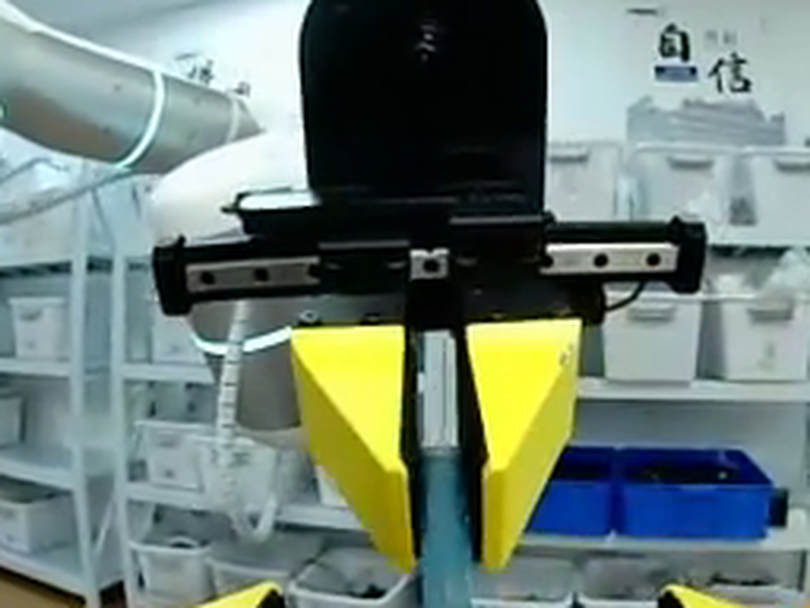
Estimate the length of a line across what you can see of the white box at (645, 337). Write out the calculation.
Actual size ~ 24.8 cm
Opposite edges: (602, 337), (697, 337)
Size in pixels = 697 - 602 = 95 px
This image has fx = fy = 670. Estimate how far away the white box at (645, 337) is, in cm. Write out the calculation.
Distance = focal length * actual size / size in pixels = 670 * 24.8 / 95 = 174.9 cm
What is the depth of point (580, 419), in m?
2.317
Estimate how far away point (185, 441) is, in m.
2.029
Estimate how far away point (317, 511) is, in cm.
194.6
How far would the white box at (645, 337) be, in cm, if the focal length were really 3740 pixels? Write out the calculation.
Distance = focal length * actual size / size in pixels = 3740 * 24.8 / 95 = 976.3 cm
